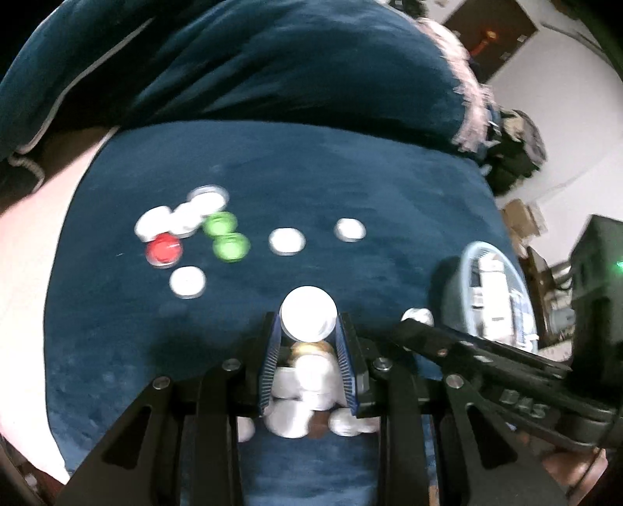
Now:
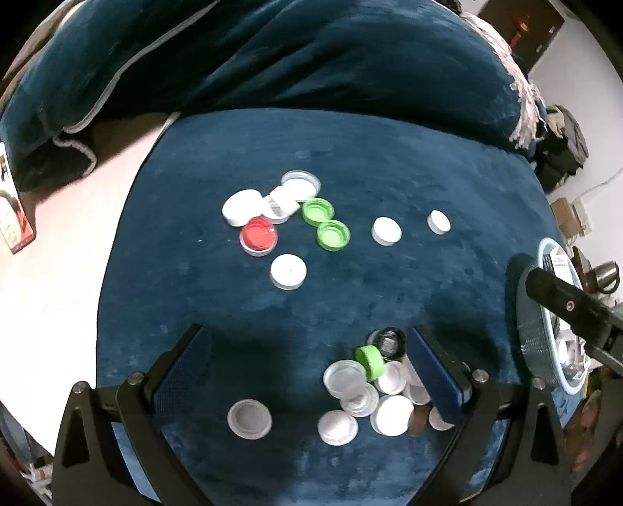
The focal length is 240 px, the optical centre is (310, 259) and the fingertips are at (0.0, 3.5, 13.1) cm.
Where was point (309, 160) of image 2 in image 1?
[224, 174]
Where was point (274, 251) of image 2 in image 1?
[178, 263]
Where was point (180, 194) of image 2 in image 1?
[108, 210]
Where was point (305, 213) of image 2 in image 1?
[208, 227]
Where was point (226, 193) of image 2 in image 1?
[144, 209]
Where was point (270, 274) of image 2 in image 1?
[173, 285]
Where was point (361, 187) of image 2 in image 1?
[272, 198]
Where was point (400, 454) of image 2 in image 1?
[304, 456]
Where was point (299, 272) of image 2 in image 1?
[197, 283]
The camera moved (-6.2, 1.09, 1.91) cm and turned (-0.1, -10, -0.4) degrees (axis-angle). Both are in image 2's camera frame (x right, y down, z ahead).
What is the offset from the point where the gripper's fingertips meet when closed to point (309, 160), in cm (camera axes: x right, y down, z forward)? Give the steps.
Same point in image 1: (224, 174)
Lens distortion: too large to triangulate
Depth: about 29.7 cm
Right of the camera: about -0.1 cm
Down from the camera: about -12.9 cm
From the fingertips = (right, down, depth) - fingertips = (-0.1, -12.9, 29.7) - (0.0, 3.5, 13.1) = (-0.1, -16.4, 16.6) cm
Is that point where the fingertips would close? no
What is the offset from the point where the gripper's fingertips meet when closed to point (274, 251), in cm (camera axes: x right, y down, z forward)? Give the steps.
Same point in image 1: (178, 263)
Lens distortion: too large to triangulate
Depth: about 22.8 cm
Right of the camera = (x - centre x) * depth / focal length = (274 - 310) * 22.8 / 240 = -3.4 cm
Down from the camera = (y - centre y) * depth / focal length = (251 - 259) * 22.8 / 240 = -0.8 cm
From the fingertips = (right, down, depth) - fingertips = (-3.4, -0.8, 22.8) - (0.0, 3.5, 13.1) = (-3.4, -4.3, 9.7) cm
Is that point where the fingertips would close? no
